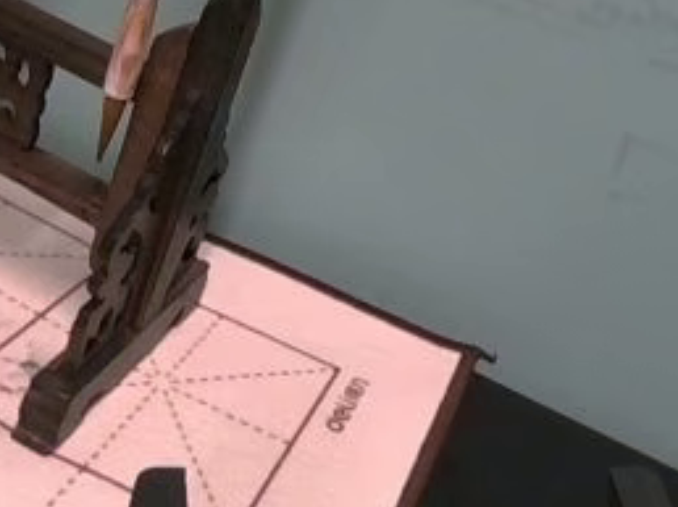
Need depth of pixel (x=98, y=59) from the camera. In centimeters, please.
Somewhere near 30.7 centimeters.

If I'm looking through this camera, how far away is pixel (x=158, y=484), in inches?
Looks like 6.3 inches.

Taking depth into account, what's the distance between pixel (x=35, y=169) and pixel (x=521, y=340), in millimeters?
Looks like 209 millimeters.

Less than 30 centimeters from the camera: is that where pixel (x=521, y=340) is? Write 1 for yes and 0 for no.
0

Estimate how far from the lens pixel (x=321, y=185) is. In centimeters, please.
That's 42.9 centimeters.

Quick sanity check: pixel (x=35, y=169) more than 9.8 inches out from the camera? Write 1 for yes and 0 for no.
1

